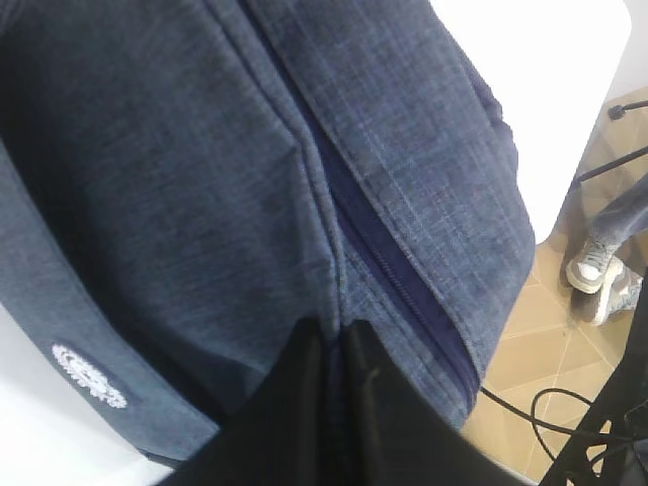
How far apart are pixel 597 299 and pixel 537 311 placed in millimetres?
269

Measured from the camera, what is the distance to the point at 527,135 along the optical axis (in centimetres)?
47.9

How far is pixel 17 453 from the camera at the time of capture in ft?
0.756

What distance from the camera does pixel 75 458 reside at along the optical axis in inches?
9.55

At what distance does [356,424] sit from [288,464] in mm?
20

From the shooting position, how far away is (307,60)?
113 mm

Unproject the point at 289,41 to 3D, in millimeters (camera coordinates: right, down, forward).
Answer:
(-8, -41, 112)

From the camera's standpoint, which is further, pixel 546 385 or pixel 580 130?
pixel 546 385

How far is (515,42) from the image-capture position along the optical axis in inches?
19.33

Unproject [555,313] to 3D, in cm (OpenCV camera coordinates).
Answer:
(77.5, 29.2, 168.2)

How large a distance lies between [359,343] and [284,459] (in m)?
0.040

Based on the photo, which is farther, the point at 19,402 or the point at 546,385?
the point at 546,385

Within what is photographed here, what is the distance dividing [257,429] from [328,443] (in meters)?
0.022

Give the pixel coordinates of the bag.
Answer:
(204,152)

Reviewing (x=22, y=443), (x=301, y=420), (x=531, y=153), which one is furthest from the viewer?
(x=531, y=153)

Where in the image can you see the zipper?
(395,263)

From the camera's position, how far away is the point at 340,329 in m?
0.111

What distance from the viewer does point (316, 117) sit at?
0.114 m

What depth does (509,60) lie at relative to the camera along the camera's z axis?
0.481 metres
